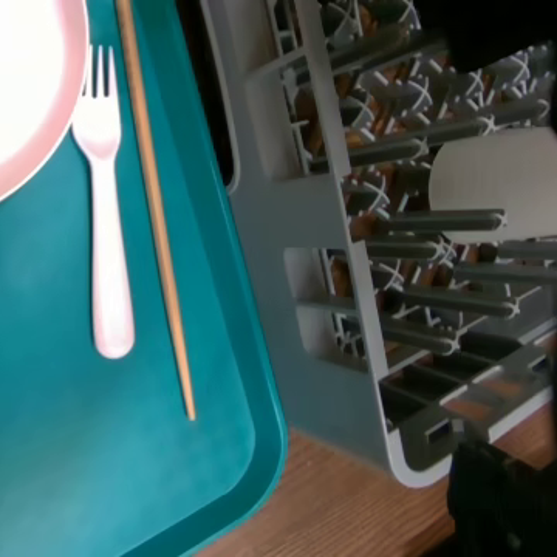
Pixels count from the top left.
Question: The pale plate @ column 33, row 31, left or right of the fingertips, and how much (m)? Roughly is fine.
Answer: Probably 0.09 metres to the left.

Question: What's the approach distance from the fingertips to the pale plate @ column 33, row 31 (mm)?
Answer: Approximately 198 millimetres.

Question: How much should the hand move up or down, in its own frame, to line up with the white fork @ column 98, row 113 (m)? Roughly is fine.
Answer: Move 0.04 metres up.

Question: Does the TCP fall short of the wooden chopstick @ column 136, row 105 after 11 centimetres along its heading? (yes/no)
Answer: yes

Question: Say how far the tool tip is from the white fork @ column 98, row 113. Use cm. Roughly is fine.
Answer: Something like 21 centimetres.

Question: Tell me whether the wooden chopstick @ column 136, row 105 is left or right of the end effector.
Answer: Left!

